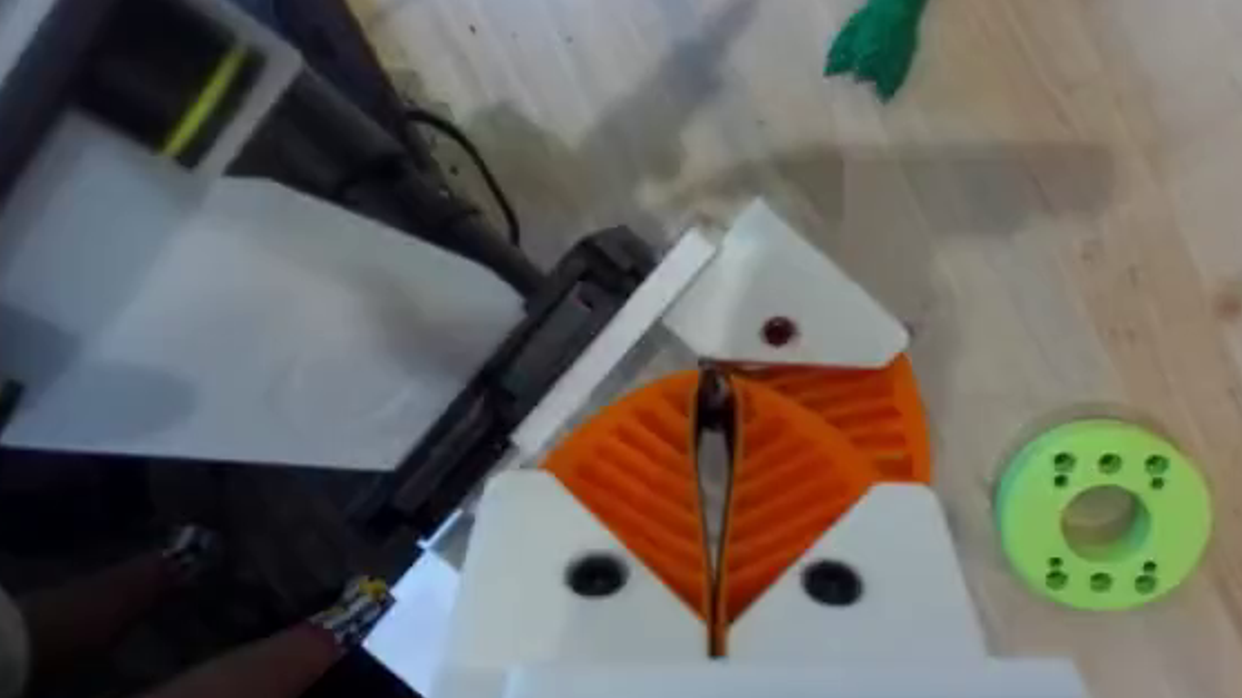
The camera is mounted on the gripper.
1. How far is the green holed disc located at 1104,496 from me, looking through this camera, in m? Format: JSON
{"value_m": 0.381}
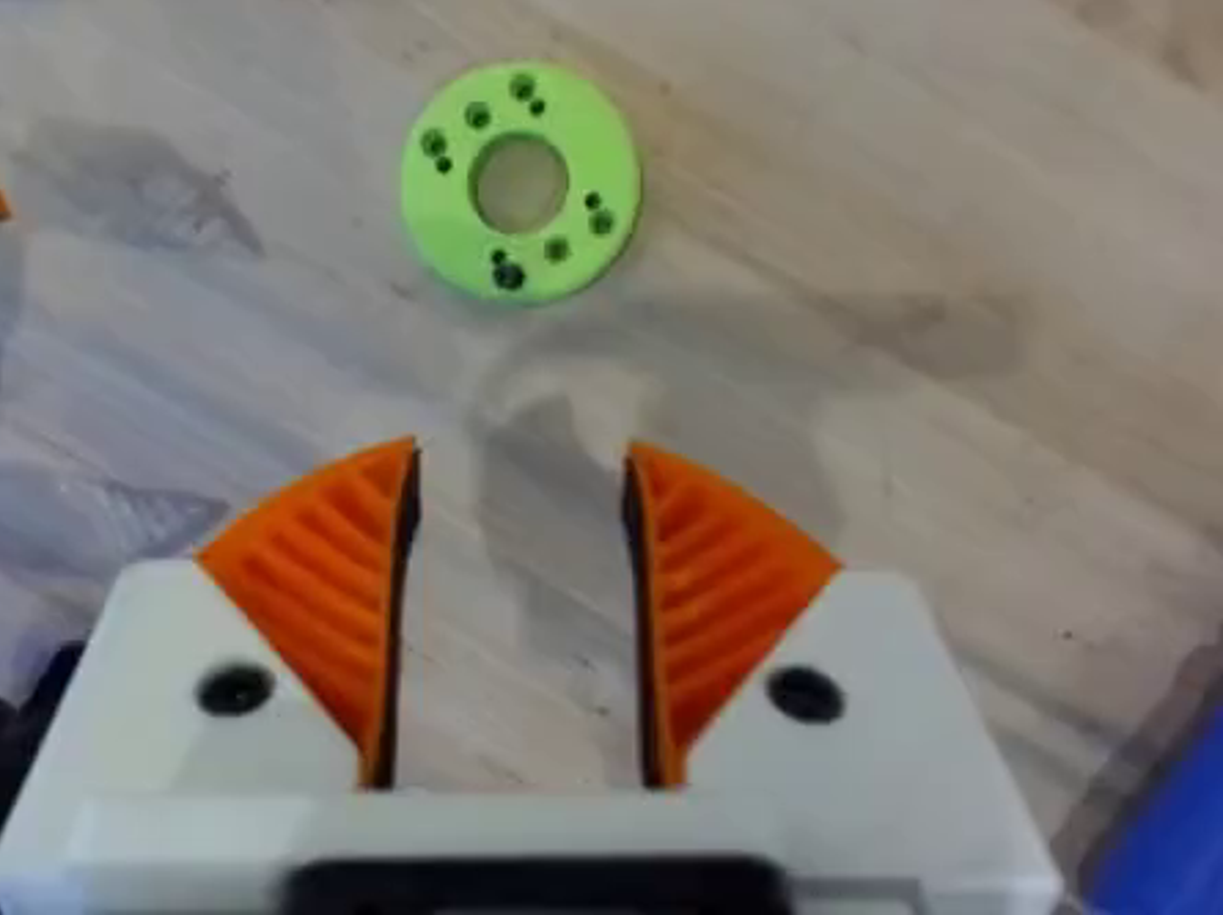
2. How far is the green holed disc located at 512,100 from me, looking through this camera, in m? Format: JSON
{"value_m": 0.369}
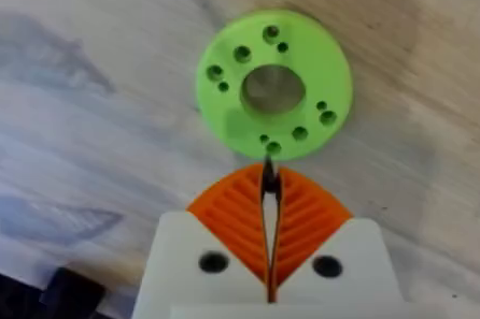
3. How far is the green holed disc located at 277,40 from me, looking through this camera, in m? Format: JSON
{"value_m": 0.208}
